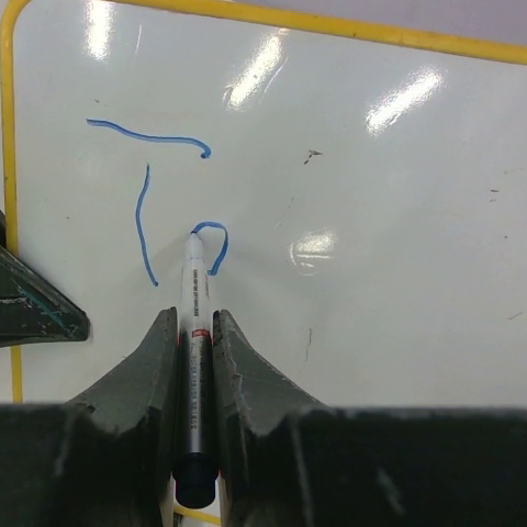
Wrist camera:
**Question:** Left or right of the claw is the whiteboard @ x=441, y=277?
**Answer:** right

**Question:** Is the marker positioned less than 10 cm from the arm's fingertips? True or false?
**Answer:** true

